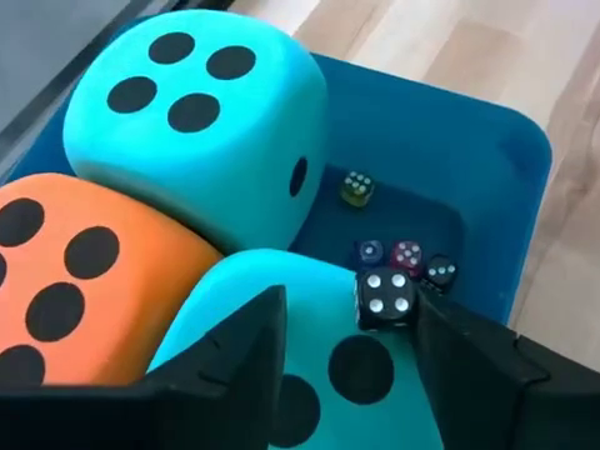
Question: Say the depth of the small black die at x=385, y=300. Give it in cm.
Answer: 9.6 cm

Question: Order the blue tray at x=498, y=163 and point x=340, y=38 by distance to the camera: which is closest?
Answer: the blue tray at x=498, y=163

Question: distance camera point x=448, y=354
Give it in cm.
Answer: 8.1 cm

Question: What's the camera's distance to point x=393, y=104, in cm?
Answer: 16.6 cm

Question: What's the z-distance of point x=176, y=213 from the camera, in cm?
Answer: 13.5 cm

Question: Could you tell me how far apart the blue tray at x=498, y=163 and the small black die at x=385, y=300 really are, in cm?
Answer: 9.7 cm

Question: What's the camera's distance to point x=316, y=366, in cm?
Answer: 10.3 cm

